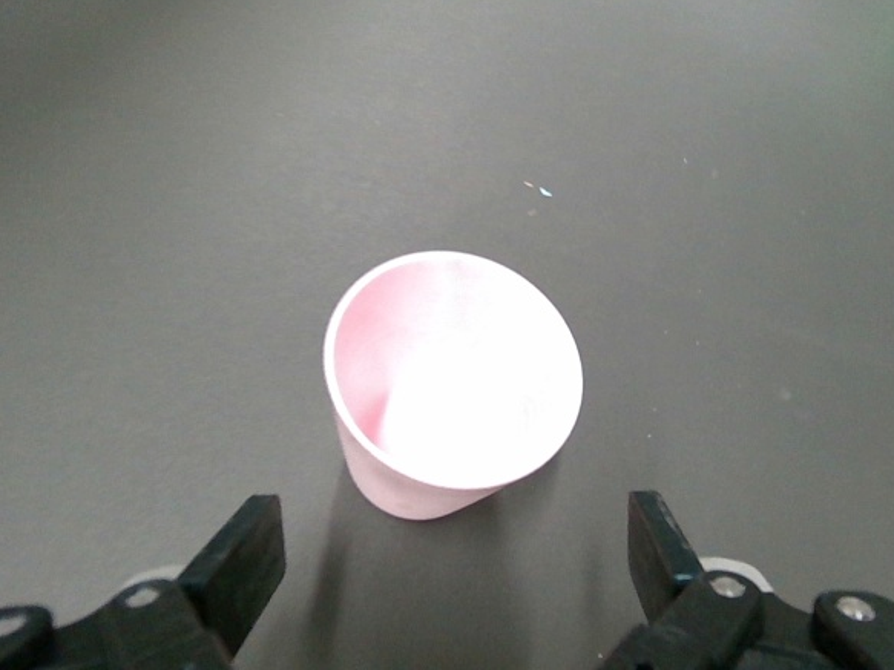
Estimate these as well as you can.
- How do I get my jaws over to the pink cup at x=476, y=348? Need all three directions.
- Approximately 0.1 inches right, 1.6 inches up and 2.5 inches forward.
